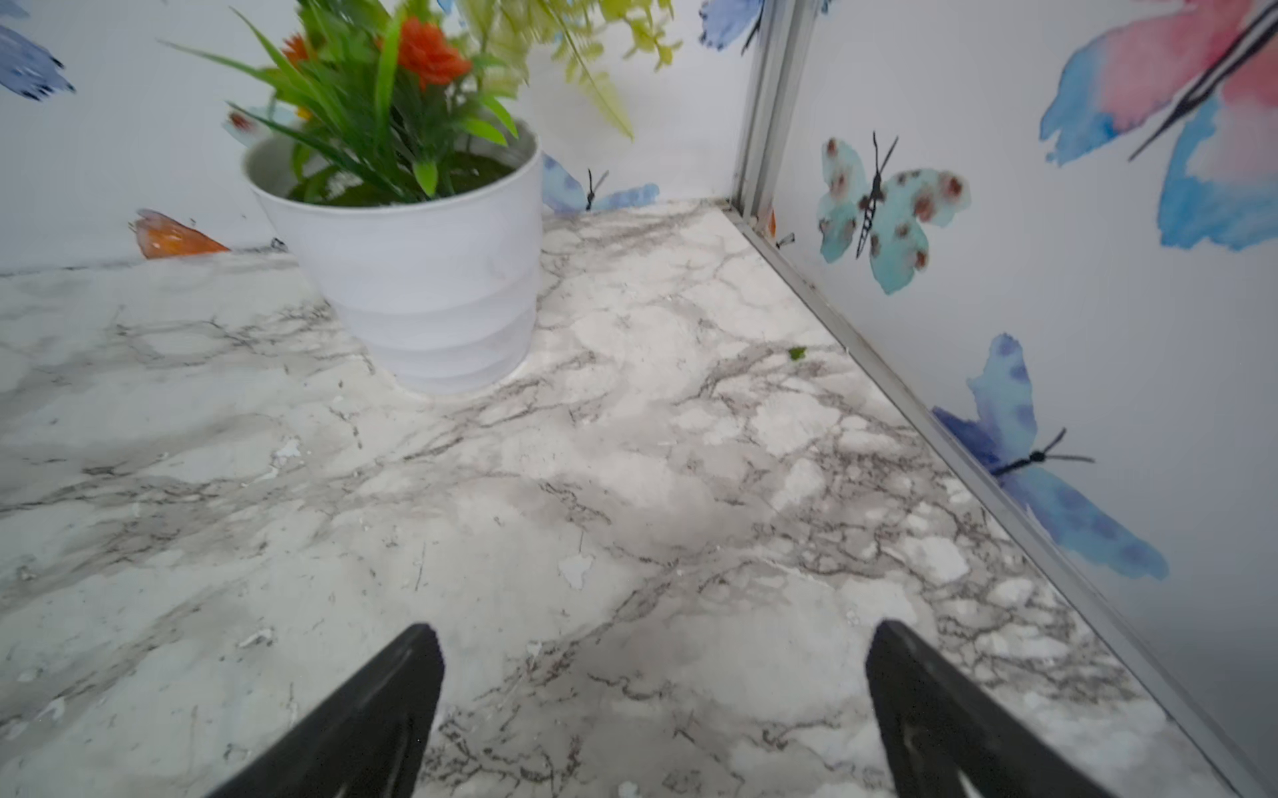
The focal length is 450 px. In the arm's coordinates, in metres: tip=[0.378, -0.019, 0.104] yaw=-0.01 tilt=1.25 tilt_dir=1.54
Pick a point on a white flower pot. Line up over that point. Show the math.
White flower pot: pixel (428, 275)
Spot straight below the gripper: (628, 746)
Error right in the picture: about -0.094 m
Error up in the picture: about 0.140 m
Picture right, in the arm's axes = (cos(yaw), sin(yaw)) = (cos(-0.01), sin(-0.01)) = (1.000, -0.010)
Picture up, in the arm's axes = (-sin(yaw), cos(yaw)) = (0.010, 1.000)
Move = error right * picture right + error up * picture up = -0.094 * (1.000, -0.010) + 0.140 * (0.010, 1.000) = (-0.093, 0.141) m
New position = tip + move = (0.378, -0.019) + (-0.093, 0.141) = (0.285, 0.122) m
Length of the move = sqrt((-0.093)^2 + 0.141^2) = 0.169 m
Lined up already (within 0.02 m)? 0.169 >= 0.02, so no
